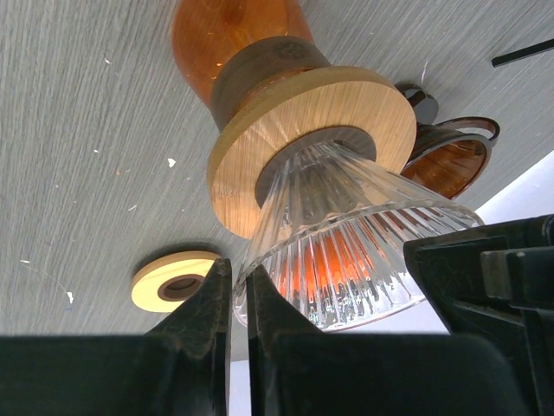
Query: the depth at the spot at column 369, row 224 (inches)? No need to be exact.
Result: 7 in
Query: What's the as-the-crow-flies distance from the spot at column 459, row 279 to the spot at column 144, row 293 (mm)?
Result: 384 mm
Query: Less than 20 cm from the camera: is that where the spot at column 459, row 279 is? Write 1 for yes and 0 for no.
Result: 1
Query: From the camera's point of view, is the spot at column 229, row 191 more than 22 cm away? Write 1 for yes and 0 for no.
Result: 0
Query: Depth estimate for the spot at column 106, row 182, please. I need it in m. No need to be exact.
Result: 0.32 m
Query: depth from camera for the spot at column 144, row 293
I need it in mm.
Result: 428 mm
